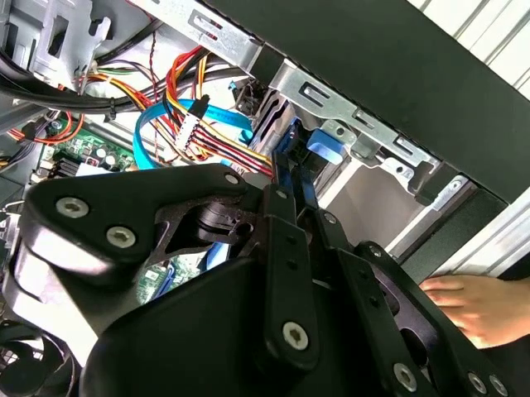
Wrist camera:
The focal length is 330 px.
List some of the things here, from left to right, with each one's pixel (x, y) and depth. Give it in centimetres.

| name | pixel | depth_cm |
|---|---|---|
| silver metal bracket | [75, 55] | 21.8 |
| green circuit board | [84, 146] | 29.6 |
| black cable | [151, 28] | 25.8 |
| green circuit board | [151, 279] | 38.0 |
| silver metal bracket | [190, 18] | 11.3 |
| silver metal bracket | [299, 87] | 12.6 |
| blue plastic latch | [320, 143] | 14.4 |
| silver metal bracket | [421, 222] | 15.9 |

